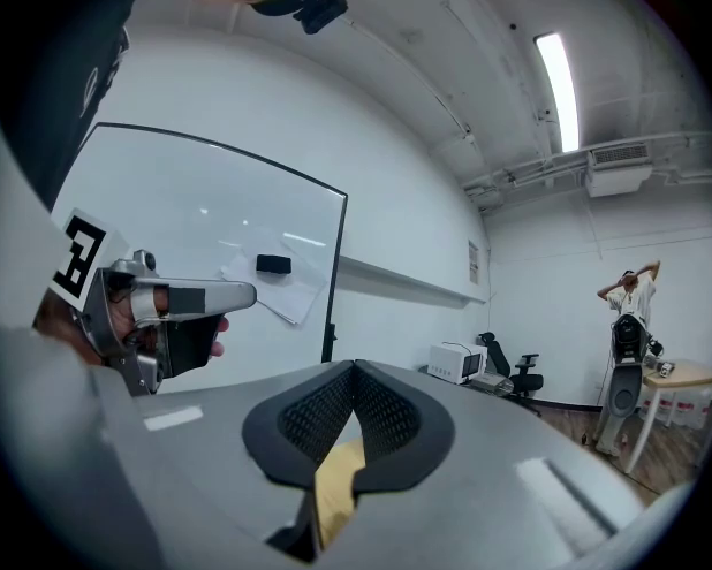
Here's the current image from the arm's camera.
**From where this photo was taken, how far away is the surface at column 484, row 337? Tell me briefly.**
Relative to the camera, the surface at column 484, row 337 sits at a depth of 212.8cm.

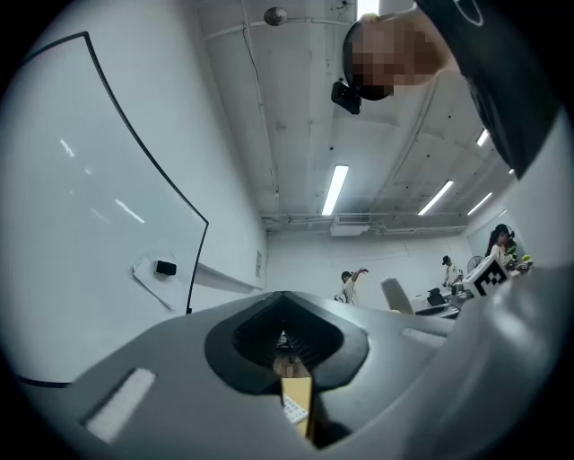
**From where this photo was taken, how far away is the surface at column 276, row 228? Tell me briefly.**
Relative to the camera, the surface at column 276, row 228 sits at a depth of 381.2cm.

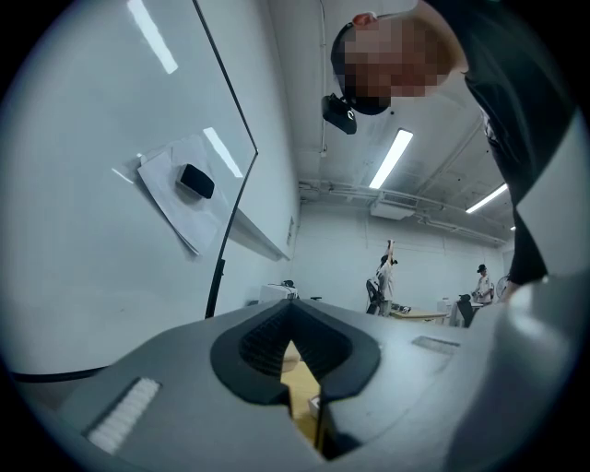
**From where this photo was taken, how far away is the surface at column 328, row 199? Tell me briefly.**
Relative to the camera, the surface at column 328, row 199 sits at a depth of 350.4cm.

